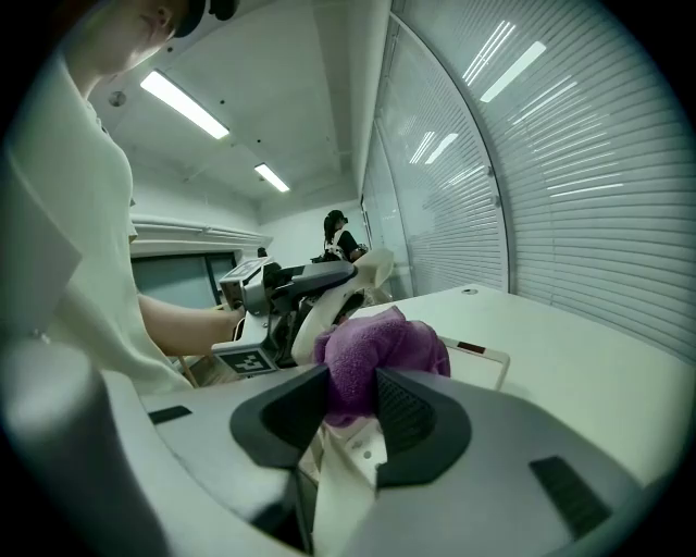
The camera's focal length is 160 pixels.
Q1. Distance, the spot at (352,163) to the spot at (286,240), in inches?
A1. approx. 111.5 inches

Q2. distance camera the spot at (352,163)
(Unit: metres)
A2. approx. 3.734 metres

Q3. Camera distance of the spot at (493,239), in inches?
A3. approx. 19.5 inches

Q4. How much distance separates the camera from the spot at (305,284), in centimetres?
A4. approx. 18.4 centimetres

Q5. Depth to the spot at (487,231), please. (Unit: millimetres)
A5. approx. 513 millimetres

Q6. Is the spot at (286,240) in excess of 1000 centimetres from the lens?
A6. no

